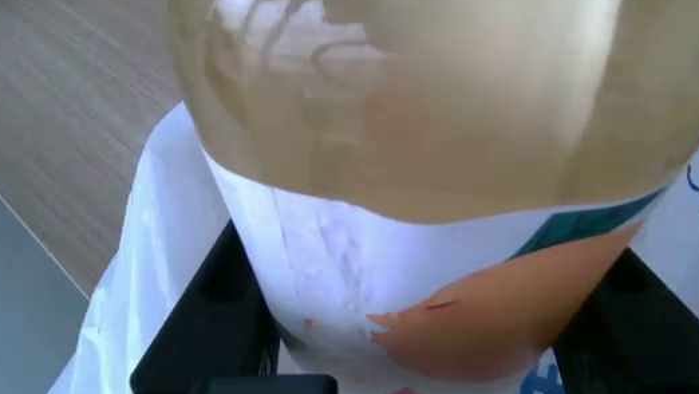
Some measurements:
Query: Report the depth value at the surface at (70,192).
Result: 0.273 metres.
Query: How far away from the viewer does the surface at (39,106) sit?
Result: 0.322 metres.
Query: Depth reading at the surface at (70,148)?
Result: 0.295 metres.
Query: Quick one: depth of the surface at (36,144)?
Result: 0.299 metres.
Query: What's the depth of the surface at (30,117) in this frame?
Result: 0.316 metres.
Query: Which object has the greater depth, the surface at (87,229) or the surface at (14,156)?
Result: The surface at (14,156).
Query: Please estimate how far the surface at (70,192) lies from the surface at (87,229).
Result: 0.035 metres.
